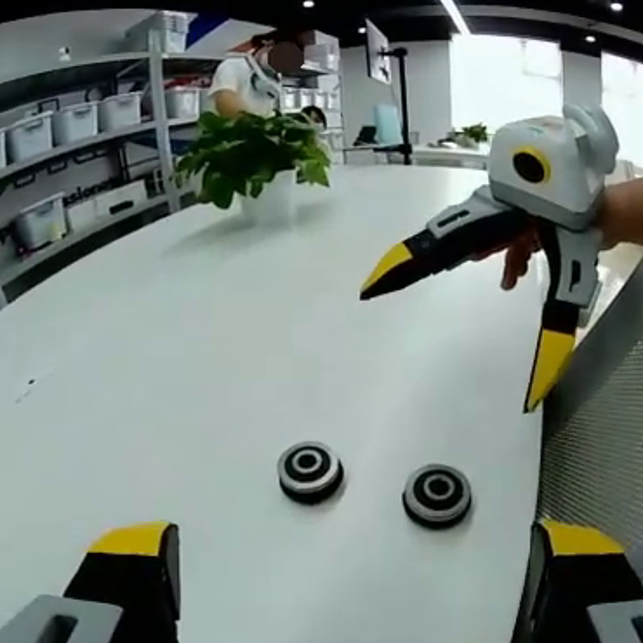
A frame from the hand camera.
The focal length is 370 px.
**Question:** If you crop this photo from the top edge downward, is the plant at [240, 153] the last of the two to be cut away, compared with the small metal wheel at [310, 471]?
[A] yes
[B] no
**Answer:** [B]

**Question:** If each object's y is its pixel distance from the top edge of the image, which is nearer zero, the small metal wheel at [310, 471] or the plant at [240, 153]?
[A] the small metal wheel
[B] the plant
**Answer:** [B]

